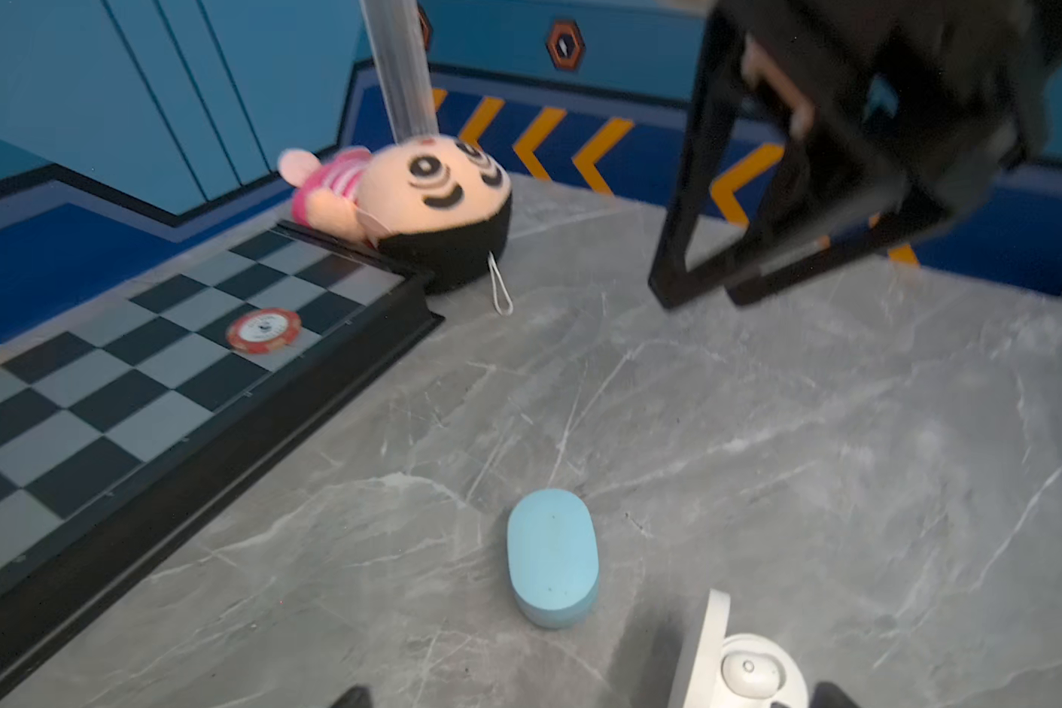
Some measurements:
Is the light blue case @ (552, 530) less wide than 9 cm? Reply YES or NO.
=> YES
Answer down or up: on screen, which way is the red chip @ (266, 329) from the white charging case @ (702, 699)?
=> up
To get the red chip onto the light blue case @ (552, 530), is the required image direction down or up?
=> down
